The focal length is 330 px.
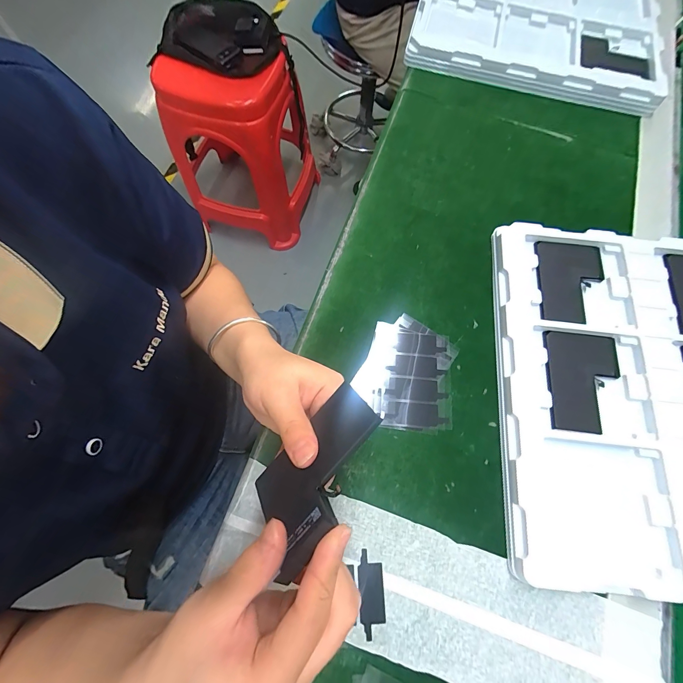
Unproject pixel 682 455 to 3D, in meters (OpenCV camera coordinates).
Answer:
(0.283, 0.095, 0.271)

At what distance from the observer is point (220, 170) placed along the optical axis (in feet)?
4.128

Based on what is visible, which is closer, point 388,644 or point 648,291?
point 388,644

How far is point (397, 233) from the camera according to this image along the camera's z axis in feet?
1.146

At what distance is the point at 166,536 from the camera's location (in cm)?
43.2

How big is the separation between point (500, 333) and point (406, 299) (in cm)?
9.3

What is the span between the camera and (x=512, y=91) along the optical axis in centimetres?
42.8

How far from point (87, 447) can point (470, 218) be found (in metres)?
0.410

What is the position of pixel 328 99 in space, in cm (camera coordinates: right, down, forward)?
(-5.1, -91.4, 123.5)

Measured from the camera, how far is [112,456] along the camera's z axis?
25.3cm

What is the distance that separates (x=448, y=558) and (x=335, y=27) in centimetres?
122.0

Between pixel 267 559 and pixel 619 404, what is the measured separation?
1.026 ft

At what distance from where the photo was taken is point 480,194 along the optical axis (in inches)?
14.74

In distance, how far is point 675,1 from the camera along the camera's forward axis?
0.556 meters

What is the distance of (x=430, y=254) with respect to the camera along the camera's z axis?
1.125 feet

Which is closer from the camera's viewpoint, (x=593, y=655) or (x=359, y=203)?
(x=593, y=655)

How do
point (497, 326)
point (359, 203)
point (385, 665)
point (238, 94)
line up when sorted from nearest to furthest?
1. point (385, 665)
2. point (497, 326)
3. point (359, 203)
4. point (238, 94)

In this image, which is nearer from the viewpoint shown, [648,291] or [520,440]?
[520,440]

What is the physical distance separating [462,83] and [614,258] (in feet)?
1.009

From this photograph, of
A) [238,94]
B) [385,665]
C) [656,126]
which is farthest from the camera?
[238,94]

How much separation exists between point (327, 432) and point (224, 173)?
4.425 ft

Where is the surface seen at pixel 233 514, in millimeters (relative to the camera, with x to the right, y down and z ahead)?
(-86, 138, 260)

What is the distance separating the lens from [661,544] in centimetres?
25.4
